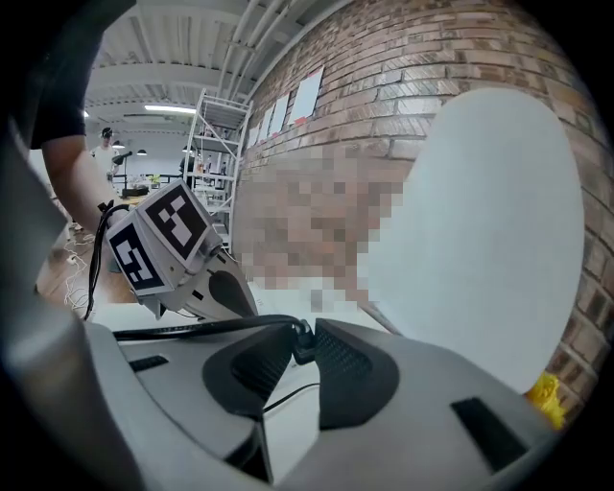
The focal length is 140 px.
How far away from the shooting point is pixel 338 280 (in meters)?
0.430

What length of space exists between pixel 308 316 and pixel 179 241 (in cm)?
28.9

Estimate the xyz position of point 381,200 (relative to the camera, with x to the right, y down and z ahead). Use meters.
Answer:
(0.181, -0.103, 0.316)

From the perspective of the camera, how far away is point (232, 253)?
178.2 cm

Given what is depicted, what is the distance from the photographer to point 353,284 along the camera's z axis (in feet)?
1.265

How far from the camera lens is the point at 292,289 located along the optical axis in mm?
386

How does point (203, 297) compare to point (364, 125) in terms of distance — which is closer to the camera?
point (203, 297)

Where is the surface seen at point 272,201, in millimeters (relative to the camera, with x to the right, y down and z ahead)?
(-186, -237, 790)

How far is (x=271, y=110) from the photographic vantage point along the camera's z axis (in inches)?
33.04

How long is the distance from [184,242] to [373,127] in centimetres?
47.0

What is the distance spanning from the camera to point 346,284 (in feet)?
1.326

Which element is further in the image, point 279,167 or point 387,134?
point 279,167

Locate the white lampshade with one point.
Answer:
(480, 250)

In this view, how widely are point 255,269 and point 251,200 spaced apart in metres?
0.553

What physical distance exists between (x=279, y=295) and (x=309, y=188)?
1.295 ft

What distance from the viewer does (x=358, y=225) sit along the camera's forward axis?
1.219 feet

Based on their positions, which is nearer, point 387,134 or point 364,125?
point 387,134

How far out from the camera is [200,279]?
0.133m
